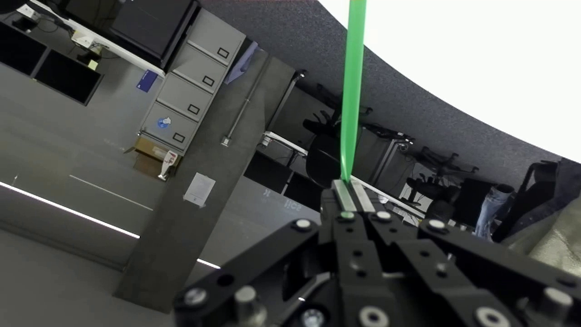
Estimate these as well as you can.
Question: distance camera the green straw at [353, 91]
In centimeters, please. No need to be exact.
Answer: 16

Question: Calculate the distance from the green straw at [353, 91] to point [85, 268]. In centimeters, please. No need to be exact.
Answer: 394

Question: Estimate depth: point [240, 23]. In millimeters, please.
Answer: 2875

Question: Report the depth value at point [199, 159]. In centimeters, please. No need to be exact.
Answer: 311

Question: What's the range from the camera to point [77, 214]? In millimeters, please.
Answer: 3355

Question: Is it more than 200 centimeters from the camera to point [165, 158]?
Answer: Yes

